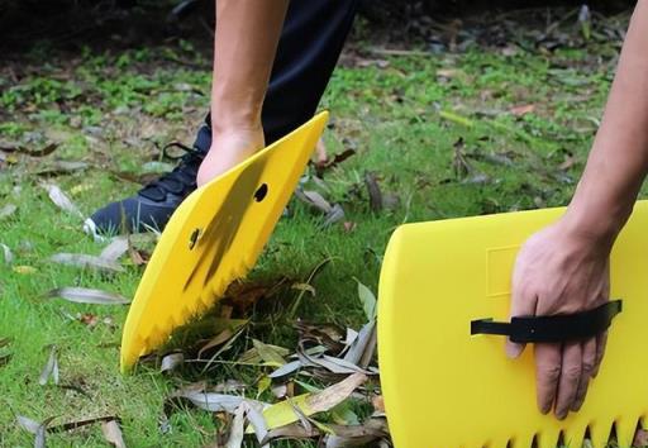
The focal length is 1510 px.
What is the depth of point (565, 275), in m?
1.323
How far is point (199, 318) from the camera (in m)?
1.615
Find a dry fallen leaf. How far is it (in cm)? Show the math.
Pixel: (313, 401)
Opposite edges: (266, 422), (366, 380)
Size in the image = √((366 - 266)² + (422 - 380)²) = 108 px
Physical size ≈ 10.3 cm
Depth = focal length × physical size / size in the image = 1510 × 10.3 / 108 = 144.0 cm
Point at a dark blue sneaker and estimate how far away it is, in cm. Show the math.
Pixel: (153, 196)
Opposite edges: (94, 236), (210, 144)
Size in the image = √((210 - 94)² + (236 - 144)²) = 148 px
Physical size ≈ 19.2 cm
Depth = focal length × physical size / size in the image = 1510 × 19.2 / 148 = 195.9 cm
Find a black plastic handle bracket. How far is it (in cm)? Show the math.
Pixel: (552, 325)
Opposite edges: (471, 333), (620, 311)
Size in the image = √((620 - 471)² + (333 - 311)²) = 151 px
Physical size ≈ 13.4 cm
Depth = focal length × physical size / size in the image = 1510 × 13.4 / 151 = 134.0 cm
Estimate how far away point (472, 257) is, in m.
1.358
